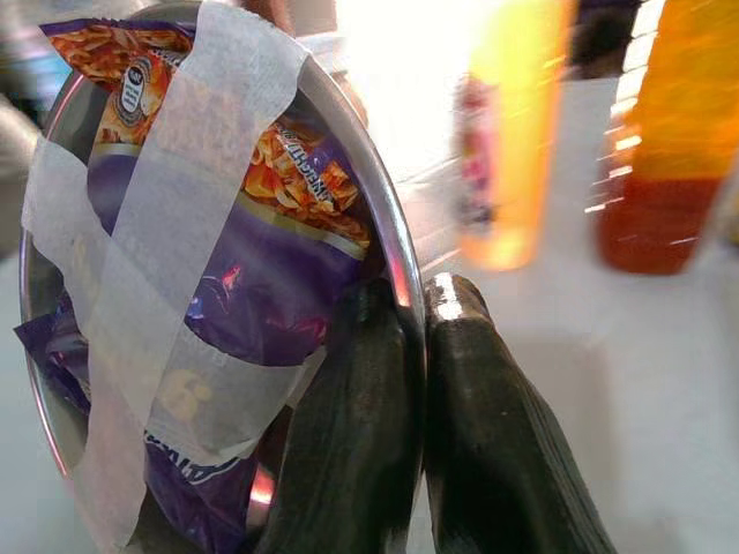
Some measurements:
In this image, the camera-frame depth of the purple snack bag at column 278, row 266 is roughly 10.4 cm.
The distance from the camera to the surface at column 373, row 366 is 6.6 cm.
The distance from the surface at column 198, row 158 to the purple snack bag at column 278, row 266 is 3.1 cm.
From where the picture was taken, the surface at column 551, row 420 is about 6.2 cm away.
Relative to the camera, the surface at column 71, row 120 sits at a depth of 14.8 cm.
